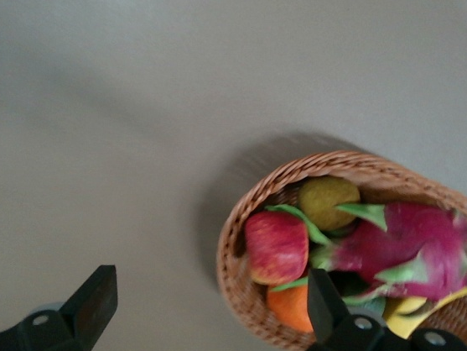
(1) What is the wicker basket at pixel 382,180's position relative to the fingertips, in the tool frame in centimeters?
Solution: 16.7 cm to the right; 2.9 cm up; 18.0 cm forward
(2) Does the dragon fruit leaf at pixel 373,212 lie left or right of the jaws?
Solution: right
(3) How far away from the viewer does the dragon fruit leaf at pixel 373,212 sit in centimeters?
Solution: about 32.3 cm
(4) Measure how far the brownish-yellow fruit at pixel 323,193 is from the gripper's fingertips. (in centimeters)
Solution: about 20.1 cm
